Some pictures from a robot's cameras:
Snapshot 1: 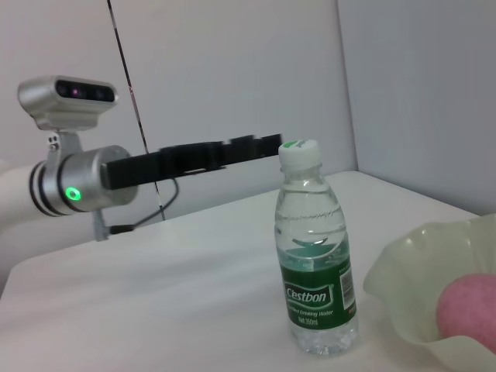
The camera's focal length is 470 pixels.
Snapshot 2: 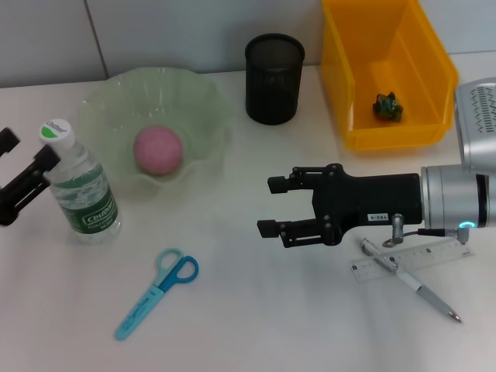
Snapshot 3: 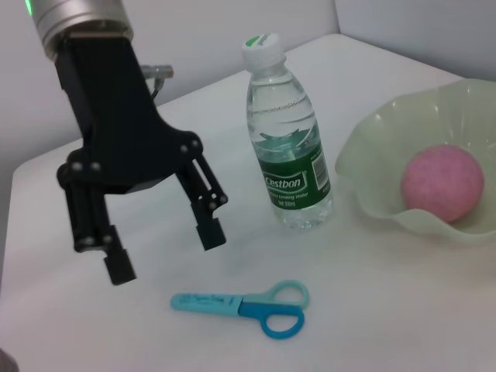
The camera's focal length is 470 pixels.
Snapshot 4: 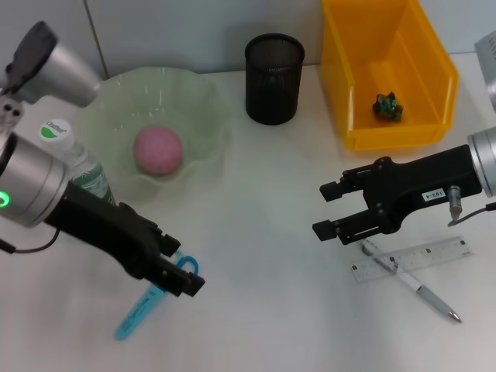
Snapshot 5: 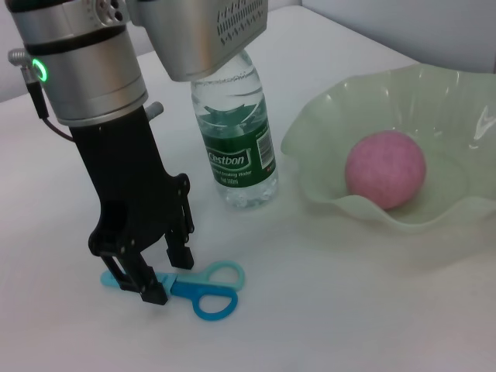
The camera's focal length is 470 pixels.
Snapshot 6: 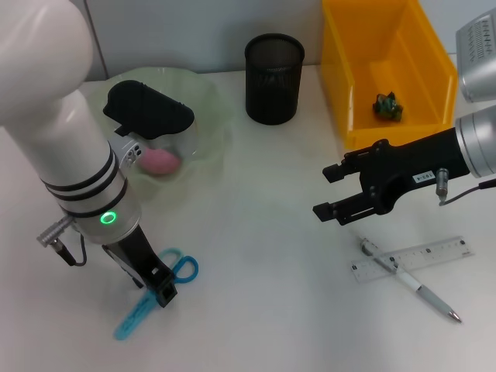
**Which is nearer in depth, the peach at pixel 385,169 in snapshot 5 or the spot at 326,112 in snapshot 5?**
From the camera's viewpoint, the closer of the peach at pixel 385,169 in snapshot 5 and the spot at 326,112 in snapshot 5 is the peach at pixel 385,169 in snapshot 5.

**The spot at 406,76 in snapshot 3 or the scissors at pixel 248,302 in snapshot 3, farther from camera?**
Ranking the spot at 406,76 in snapshot 3 and the scissors at pixel 248,302 in snapshot 3 by depth, the farther comes out as the spot at 406,76 in snapshot 3.

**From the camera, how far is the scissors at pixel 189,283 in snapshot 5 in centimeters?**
From the lens, the scissors at pixel 189,283 in snapshot 5 is about 37.1 centimeters away.

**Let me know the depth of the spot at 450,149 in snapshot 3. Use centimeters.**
The distance between the lens and the spot at 450,149 in snapshot 3 is 38.6 centimeters.

